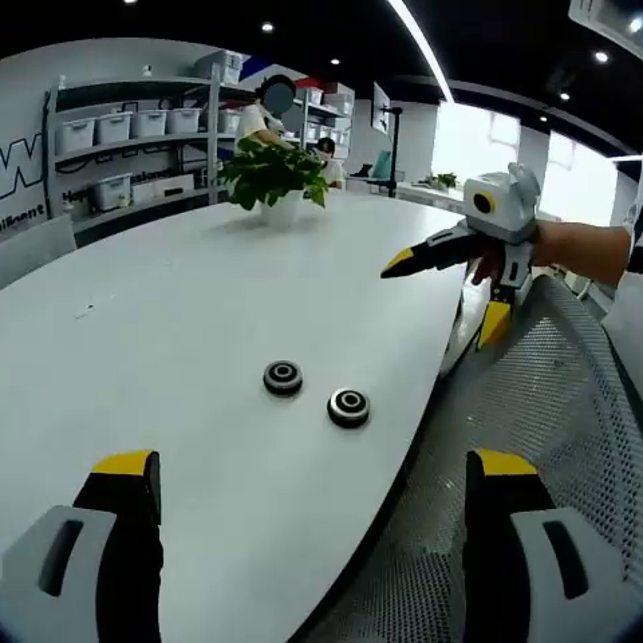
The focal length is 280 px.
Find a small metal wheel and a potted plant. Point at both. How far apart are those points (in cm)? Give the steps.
Small metal wheel: pixel (347, 405), depth ≈ 27.7 cm
Potted plant: pixel (269, 174), depth ≈ 76.1 cm
Offset across the image ≈ 57.6 cm
Depth offset = 76.1 - 27.7 = 48.4 cm
Straight-line distance = sqrt(offset across the image^2 + depth offset^2) = sqrt(57.6^2 + 48.4^2) = 75.2 cm
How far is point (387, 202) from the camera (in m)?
1.505
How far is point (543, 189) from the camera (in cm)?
353.2
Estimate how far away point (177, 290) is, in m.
0.501
